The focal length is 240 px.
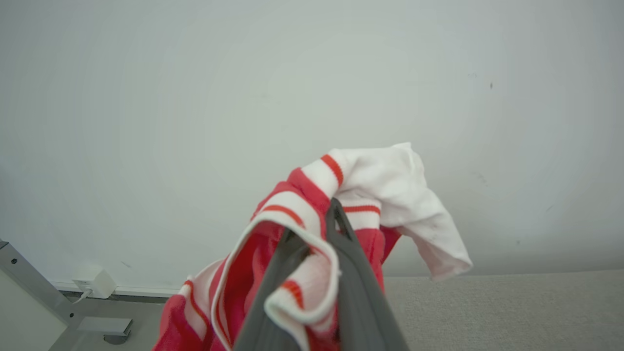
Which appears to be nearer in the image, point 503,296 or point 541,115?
point 503,296

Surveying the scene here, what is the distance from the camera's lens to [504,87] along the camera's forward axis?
13.30 inches

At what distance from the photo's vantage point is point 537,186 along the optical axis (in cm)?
40.5

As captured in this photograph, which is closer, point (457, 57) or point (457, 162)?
point (457, 57)

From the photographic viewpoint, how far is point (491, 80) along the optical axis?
33.6 cm

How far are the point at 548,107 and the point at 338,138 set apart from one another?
1.041 feet

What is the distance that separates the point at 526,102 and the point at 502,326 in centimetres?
30.6

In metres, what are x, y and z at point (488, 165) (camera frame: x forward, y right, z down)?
(0.400, 0.301, -0.004)

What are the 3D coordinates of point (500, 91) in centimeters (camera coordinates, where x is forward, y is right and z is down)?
(34.2, 27.7, -11.2)

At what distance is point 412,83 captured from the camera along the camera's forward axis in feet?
1.173

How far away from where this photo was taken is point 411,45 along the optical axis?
333 mm

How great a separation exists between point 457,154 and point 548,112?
137 mm

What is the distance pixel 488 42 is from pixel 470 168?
0.197 m

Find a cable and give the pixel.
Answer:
(83, 296)

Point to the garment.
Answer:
[312, 215]

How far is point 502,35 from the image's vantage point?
12.06 inches

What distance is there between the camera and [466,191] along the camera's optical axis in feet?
1.409

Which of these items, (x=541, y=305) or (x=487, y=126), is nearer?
(x=541, y=305)

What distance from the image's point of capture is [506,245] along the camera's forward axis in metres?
0.476

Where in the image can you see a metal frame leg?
(44, 297)
